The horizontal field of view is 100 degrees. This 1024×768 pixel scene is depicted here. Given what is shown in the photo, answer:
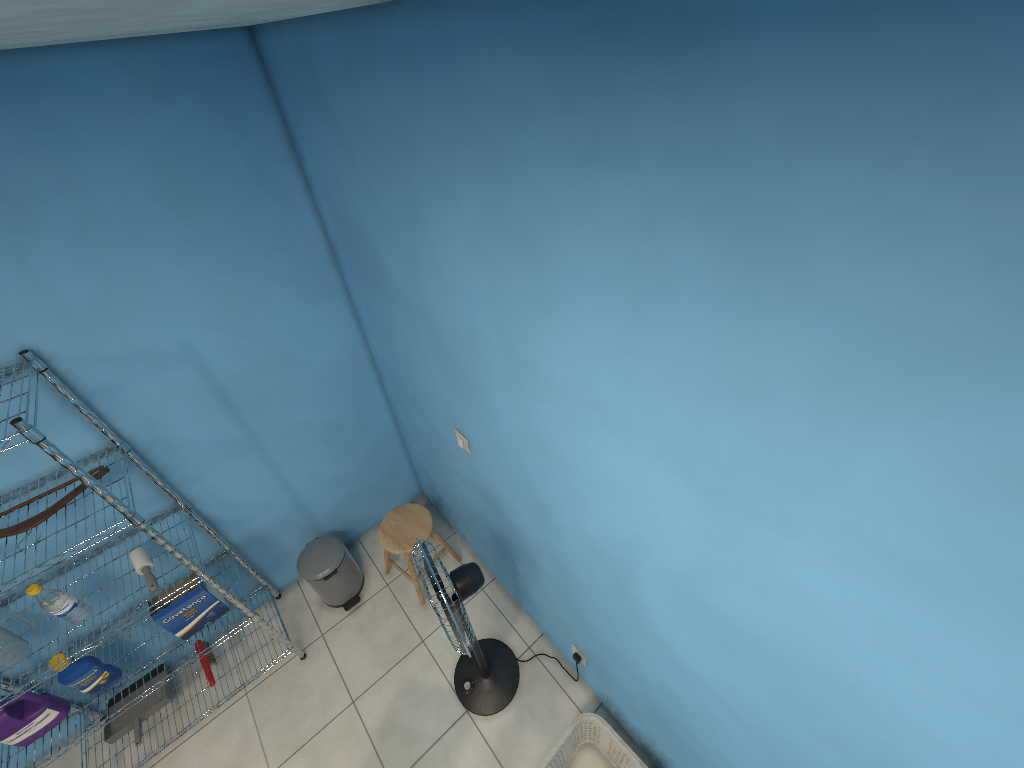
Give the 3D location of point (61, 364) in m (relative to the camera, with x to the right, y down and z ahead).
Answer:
(-1.490, -0.064, 1.414)

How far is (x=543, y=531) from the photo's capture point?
1.498 m

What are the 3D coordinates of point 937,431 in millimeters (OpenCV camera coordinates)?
(440, 49, 442)

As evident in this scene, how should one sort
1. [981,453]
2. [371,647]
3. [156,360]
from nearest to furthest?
1. [981,453]
2. [156,360]
3. [371,647]

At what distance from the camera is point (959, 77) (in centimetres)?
32.1

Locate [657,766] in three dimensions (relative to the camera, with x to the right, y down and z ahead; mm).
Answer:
(617, 1623, 1814)

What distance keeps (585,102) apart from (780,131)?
10.11 inches

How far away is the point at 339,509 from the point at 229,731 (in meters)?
1.088

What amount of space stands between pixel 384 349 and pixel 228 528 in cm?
119.8

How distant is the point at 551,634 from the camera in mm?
2127

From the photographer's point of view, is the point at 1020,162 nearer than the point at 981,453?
Yes

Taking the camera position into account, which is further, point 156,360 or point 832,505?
point 156,360

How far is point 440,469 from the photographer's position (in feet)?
7.396

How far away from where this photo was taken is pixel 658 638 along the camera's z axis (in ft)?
3.931

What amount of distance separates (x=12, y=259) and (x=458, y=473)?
162.2cm

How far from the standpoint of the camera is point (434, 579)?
51.10 inches

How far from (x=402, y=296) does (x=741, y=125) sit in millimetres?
1177

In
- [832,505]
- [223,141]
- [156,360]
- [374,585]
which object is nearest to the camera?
[832,505]

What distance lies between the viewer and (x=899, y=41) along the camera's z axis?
0.335m

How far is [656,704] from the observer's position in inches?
57.61

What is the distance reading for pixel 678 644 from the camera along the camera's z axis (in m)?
1.122

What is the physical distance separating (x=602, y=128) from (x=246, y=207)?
1.485 meters

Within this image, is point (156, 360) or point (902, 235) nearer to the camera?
point (902, 235)
